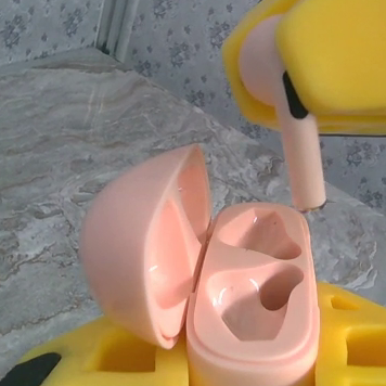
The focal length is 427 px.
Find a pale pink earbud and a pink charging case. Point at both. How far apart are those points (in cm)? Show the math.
Pale pink earbud: pixel (302, 163), depth ≈ 6.9 cm
Pink charging case: pixel (251, 297), depth ≈ 7.3 cm
Offset across the image ≈ 2.5 cm
Depth offset = 7.3 − 6.9 = 0.4 cm
Straight-line distance = √(offset across the image² + depth offset²) = √(2.5² + 0.4²) = 2.5 cm
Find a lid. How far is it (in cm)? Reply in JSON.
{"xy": [147, 254], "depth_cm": 5.6}
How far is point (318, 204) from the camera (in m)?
0.072
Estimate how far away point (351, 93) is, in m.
0.062
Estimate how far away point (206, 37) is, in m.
0.713
